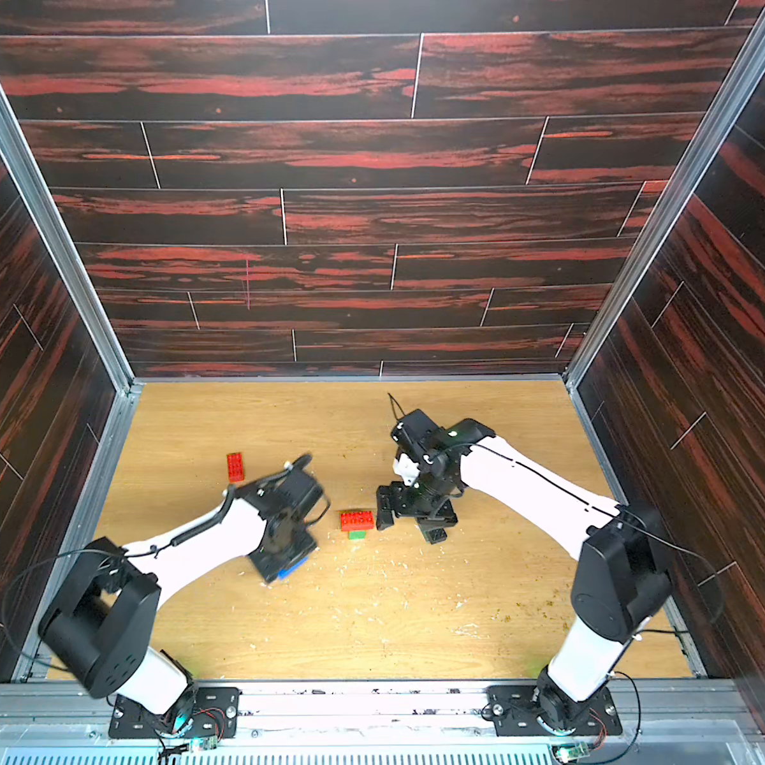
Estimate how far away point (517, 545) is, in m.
0.939
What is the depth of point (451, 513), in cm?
77.0
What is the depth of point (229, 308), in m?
1.073
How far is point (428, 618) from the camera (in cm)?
85.4
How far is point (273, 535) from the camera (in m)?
0.631
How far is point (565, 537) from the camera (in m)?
0.507
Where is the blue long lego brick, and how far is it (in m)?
(284, 573), 0.851 m
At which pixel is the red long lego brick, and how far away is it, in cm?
(355, 520), 90.6 cm
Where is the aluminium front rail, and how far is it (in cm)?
(381, 709), 76.7 cm
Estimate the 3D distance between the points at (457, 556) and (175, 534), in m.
0.606
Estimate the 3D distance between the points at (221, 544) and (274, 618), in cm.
37.6
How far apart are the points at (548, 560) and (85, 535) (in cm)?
94.0
